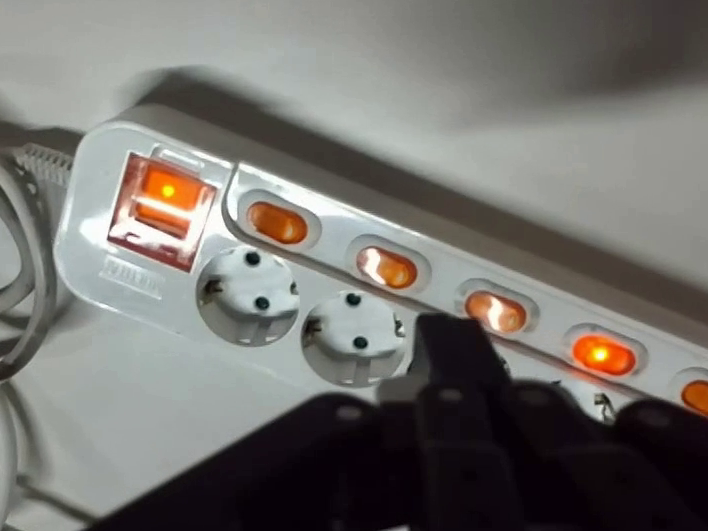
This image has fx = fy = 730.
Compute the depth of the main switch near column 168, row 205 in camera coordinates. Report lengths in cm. 26.0
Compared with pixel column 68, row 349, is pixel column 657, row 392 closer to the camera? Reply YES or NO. YES
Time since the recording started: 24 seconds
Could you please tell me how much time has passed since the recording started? 24 seconds have passed since the recording started.
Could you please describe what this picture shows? A white power strip with orange switches lies on a pale surface, with a dark gripper reaching in from the bottom edge and a light-coloured cable at the left.
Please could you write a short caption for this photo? A dark gripper reaches over a white power strip with glowing orange switches.
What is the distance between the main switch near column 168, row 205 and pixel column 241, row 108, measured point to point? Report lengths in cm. 5.1
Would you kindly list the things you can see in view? I can see a white power strip with sockets and orange switches, a pale cable, a light surface and a dark gripper.
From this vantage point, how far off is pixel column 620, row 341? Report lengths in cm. 26.7
